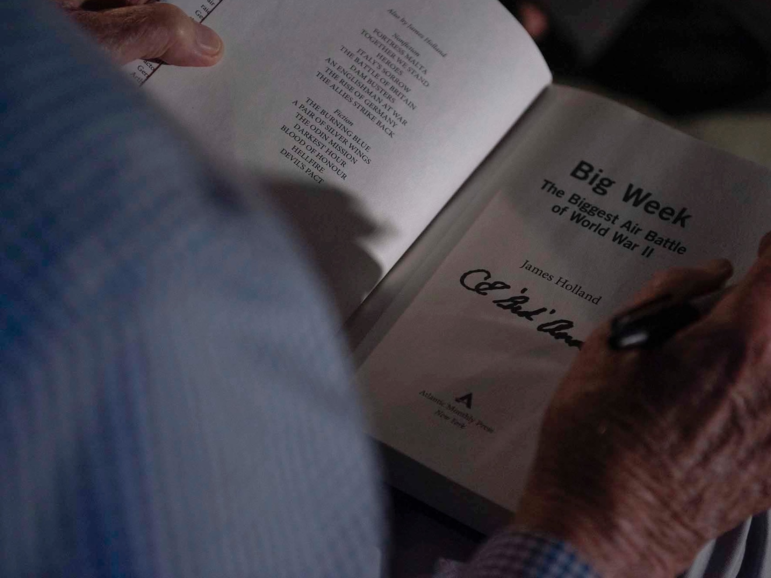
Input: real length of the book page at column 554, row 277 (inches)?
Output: 8.5 inches.
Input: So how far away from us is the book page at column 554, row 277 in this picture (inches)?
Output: 23.8 inches.
